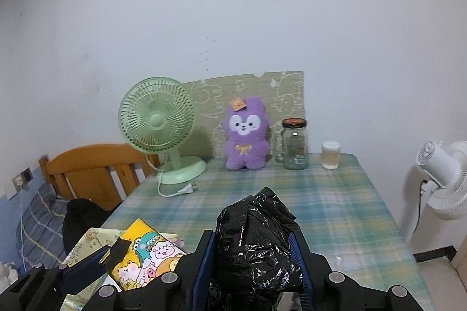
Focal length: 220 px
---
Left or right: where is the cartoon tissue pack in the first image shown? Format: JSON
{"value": "left"}
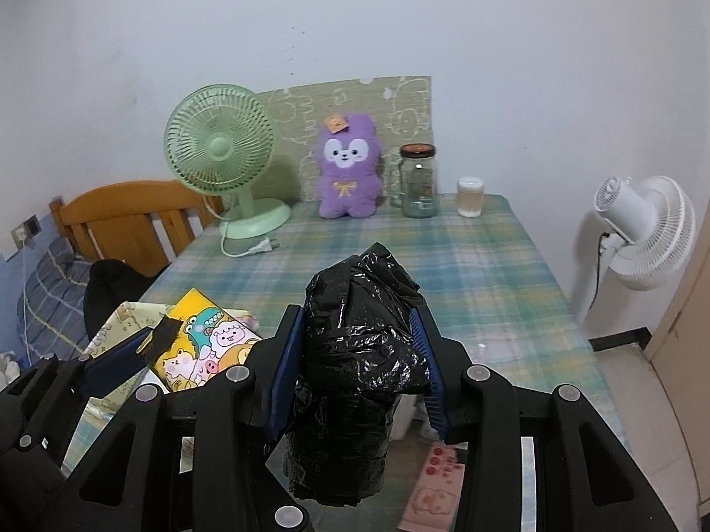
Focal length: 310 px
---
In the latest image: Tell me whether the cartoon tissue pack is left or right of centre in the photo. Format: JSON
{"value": "left"}
